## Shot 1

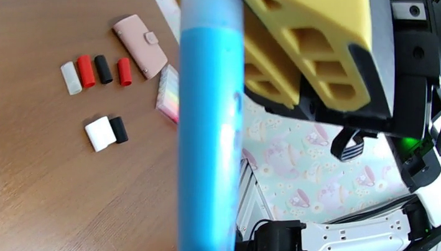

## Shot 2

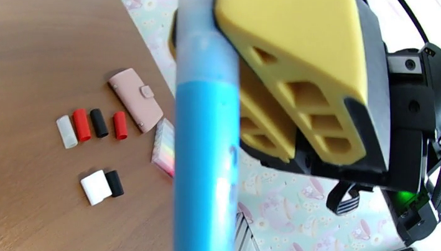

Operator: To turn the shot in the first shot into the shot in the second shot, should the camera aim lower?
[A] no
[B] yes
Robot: A
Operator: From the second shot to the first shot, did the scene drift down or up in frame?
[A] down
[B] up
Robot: B
